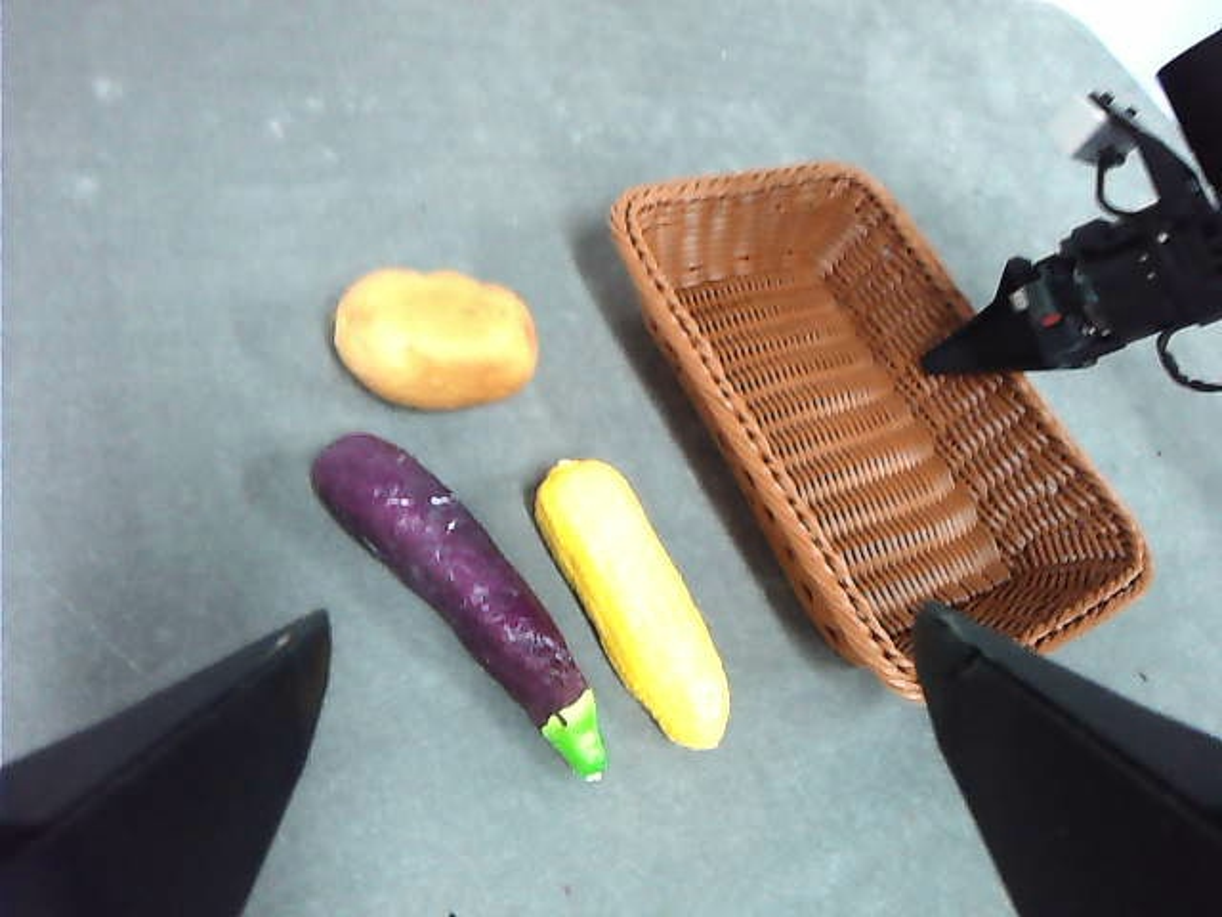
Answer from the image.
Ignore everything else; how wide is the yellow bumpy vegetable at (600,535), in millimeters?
Roughly 41 millimeters
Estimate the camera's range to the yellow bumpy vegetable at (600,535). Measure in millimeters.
Roughly 365 millimeters
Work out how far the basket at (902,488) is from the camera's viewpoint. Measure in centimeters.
Roughly 47.4 centimeters
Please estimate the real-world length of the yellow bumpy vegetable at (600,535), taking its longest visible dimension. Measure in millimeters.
Roughly 136 millimeters
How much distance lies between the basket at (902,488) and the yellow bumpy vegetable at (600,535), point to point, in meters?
Roughly 0.196 meters
